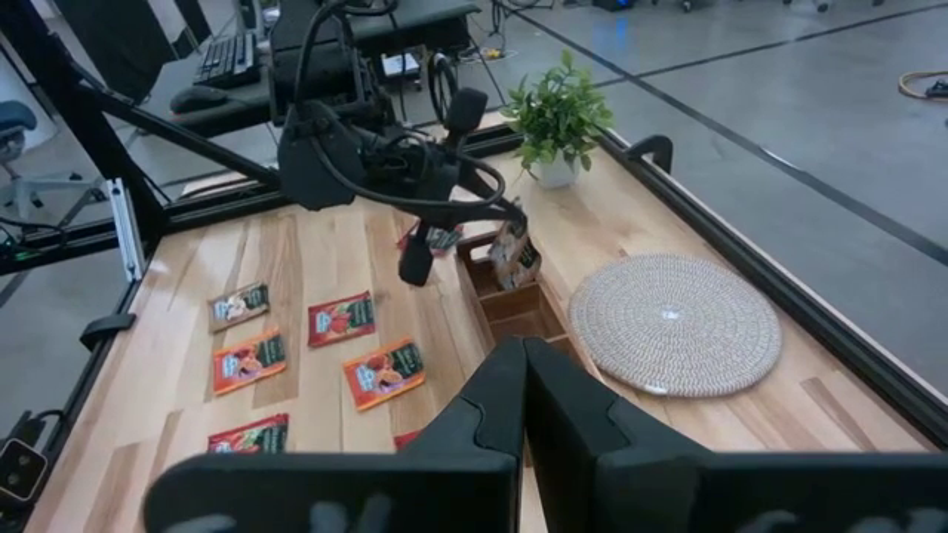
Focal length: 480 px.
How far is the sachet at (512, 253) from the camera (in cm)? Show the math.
Real size: about 4.5 cm
Edges: (492, 262), (532, 246)
Size in the image = sqrt((532 - 492)^2 + (262 - 246)^2) = 43 px
Distance = focal length * real size / size in the image = 480 * 4.5 / 43 = 50.2 cm
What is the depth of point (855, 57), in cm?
302.8
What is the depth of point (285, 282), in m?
0.622
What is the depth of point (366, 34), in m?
1.092
